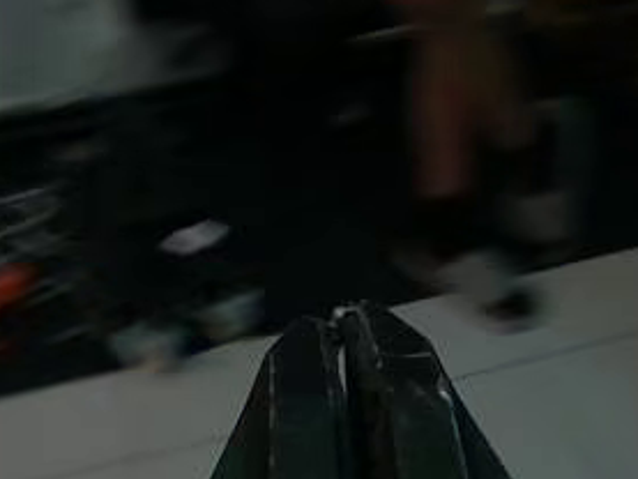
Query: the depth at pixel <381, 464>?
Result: 0.079 meters.
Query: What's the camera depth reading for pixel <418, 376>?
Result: 0.089 meters.
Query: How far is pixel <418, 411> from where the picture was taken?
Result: 0.083 meters.
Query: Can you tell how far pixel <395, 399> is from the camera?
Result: 0.085 meters.
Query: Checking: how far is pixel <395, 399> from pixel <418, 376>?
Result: 0.005 meters.
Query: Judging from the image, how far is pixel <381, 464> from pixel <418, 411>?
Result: 0.007 meters.
